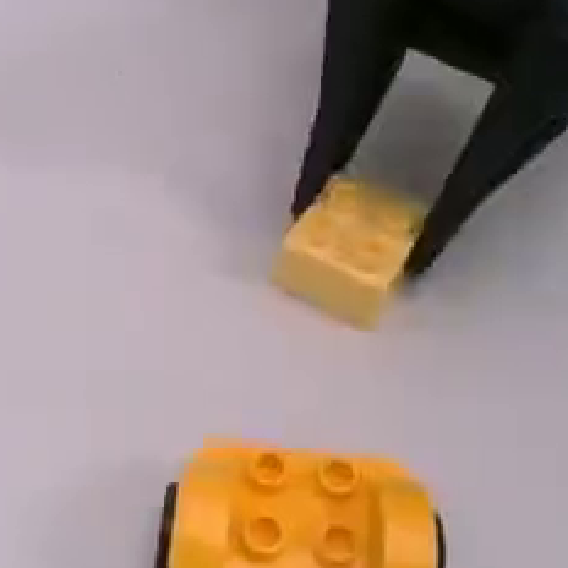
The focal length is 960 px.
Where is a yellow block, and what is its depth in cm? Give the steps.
Pixel: (348, 246)
Edges: (318, 307), (378, 187)
Span in the image = √((378 - 318)² + (307 - 187)²) = 134 px
Actual span ≈ 3.9 cm
Depth = focal length × actual span / span in the image = 960 × 3.9 / 134 = 27.9 cm
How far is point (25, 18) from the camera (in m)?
0.359
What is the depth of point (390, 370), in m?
0.268
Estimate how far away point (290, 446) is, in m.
0.248
